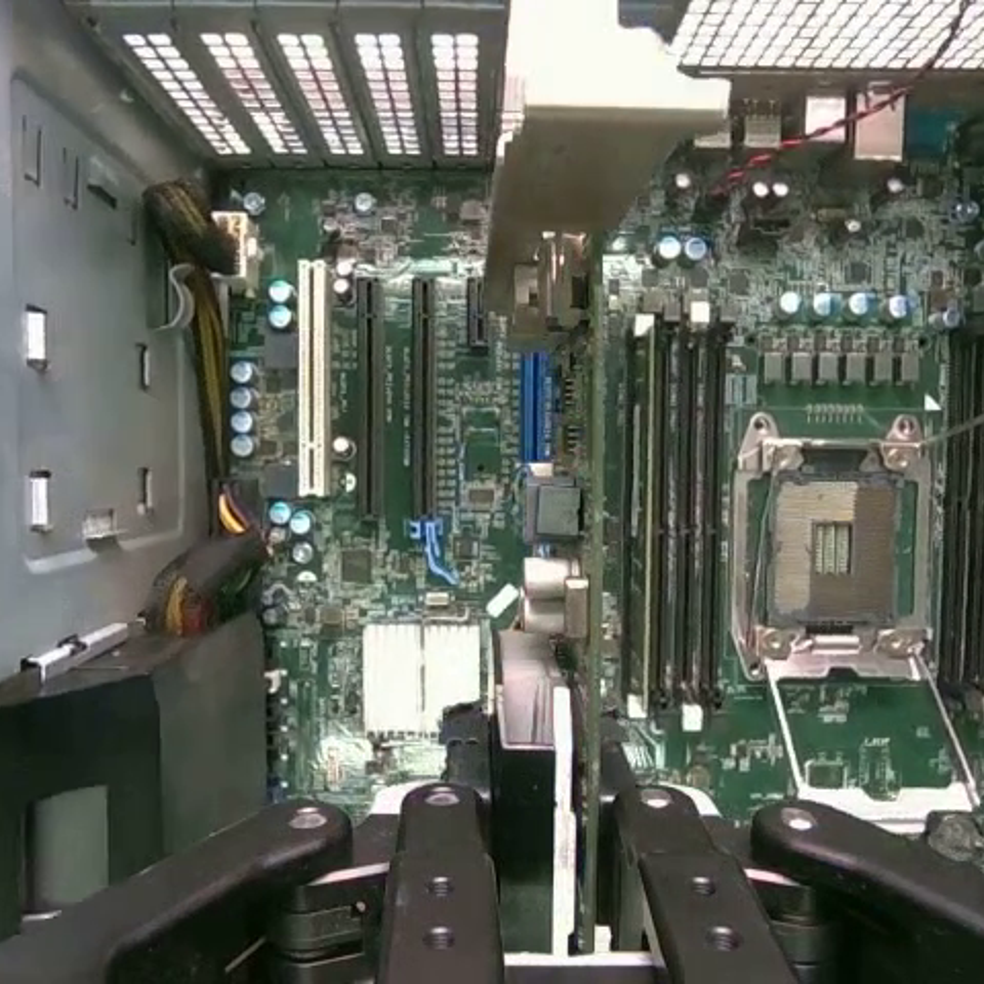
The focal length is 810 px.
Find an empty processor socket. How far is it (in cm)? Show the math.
Position in the image: (833, 546)
Edges: (828, 670), (833, 436)
Apparent span = √((833 − 828)² + (670 − 436)²) = 234 px
Real span ≈ 8.8 cm
Distance = focal length × real span / apparent span = 810 × 8.8 / 234 = 30.5 cm
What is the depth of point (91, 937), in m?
0.077
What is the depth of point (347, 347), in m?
0.306
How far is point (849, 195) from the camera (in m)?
0.306
